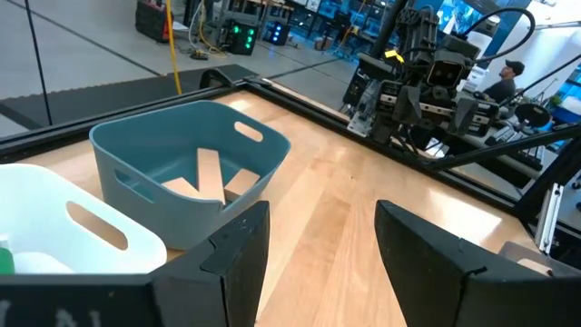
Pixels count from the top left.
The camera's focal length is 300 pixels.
- lateral and vertical fingertip move to the white bin at column 41, row 230: Left by 21 cm, then down by 7 cm.
- fingertips → the teal bin at column 146, row 143: 30 cm.
- side offset from the gripper to the block at column 211, row 186: Left by 11 cm.
- the block at column 211, row 186 distance along gripper axis: 23 cm.
